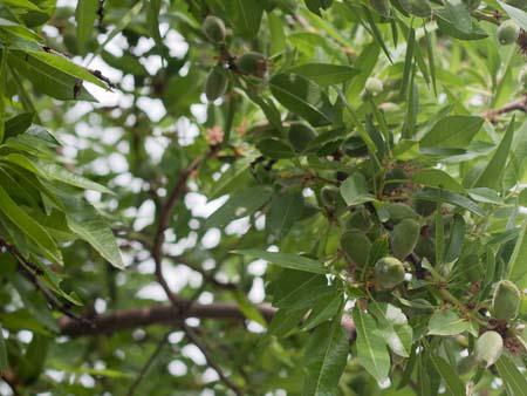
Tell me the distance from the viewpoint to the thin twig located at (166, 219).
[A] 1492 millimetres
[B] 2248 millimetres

A

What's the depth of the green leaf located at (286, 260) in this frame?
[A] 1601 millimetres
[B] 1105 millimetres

B

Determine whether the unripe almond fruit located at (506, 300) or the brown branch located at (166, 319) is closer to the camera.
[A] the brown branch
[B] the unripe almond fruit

B

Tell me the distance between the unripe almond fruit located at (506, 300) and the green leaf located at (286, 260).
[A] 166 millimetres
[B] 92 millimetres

A

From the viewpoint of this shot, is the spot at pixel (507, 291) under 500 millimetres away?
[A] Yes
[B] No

B

